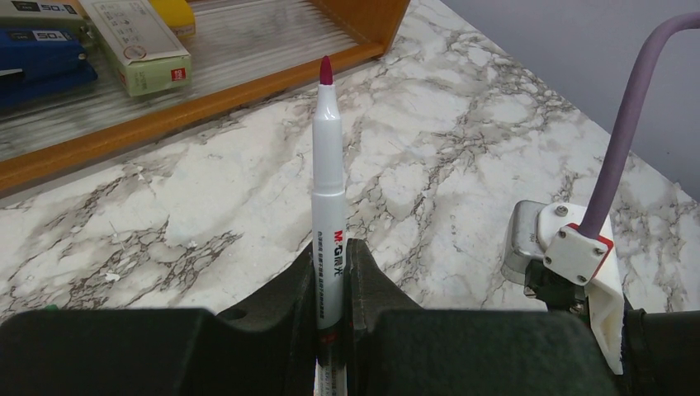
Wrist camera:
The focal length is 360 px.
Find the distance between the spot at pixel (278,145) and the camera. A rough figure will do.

I'd say 0.35 m.

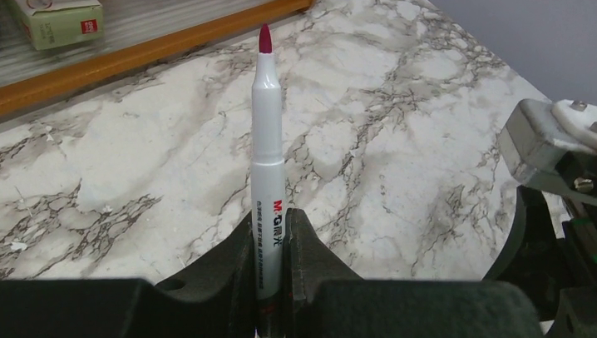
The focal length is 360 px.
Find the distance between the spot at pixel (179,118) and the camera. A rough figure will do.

I'd say 0.32 m.

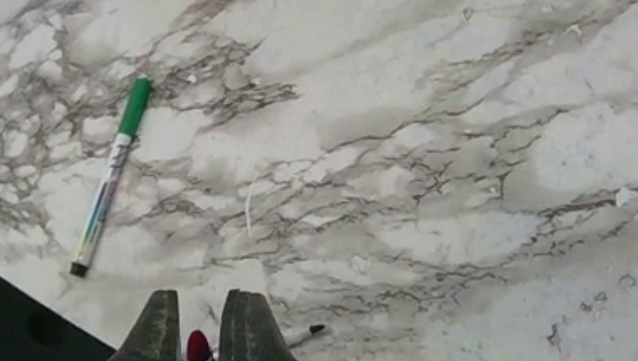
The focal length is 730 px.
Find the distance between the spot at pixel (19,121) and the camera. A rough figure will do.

I'd say 0.57 m.

